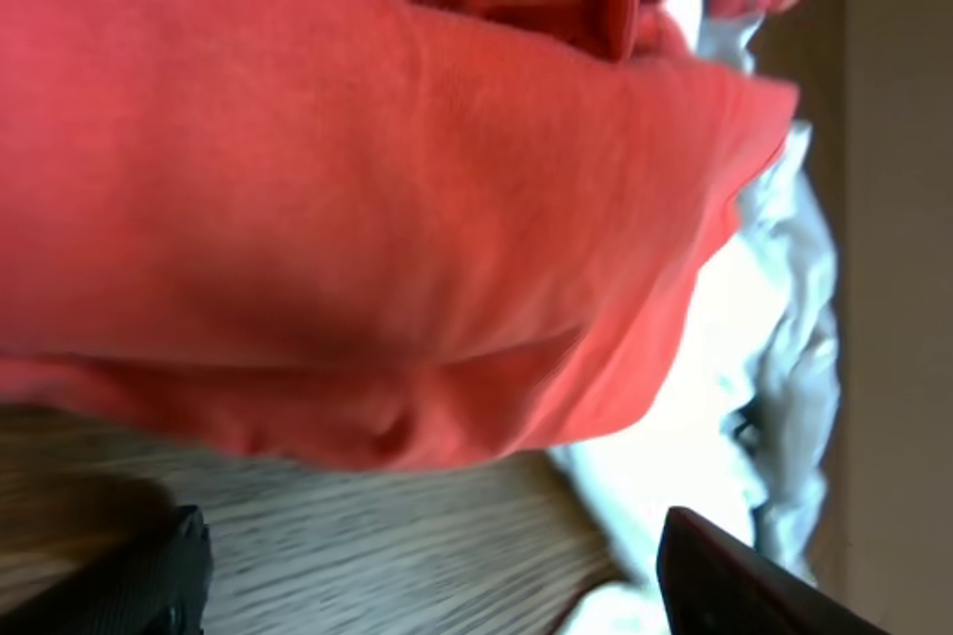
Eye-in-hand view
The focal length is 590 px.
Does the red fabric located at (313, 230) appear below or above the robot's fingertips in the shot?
above
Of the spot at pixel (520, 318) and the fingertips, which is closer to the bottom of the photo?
the fingertips
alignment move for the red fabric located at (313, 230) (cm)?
1.3 centimetres to the left and 5.2 centimetres up
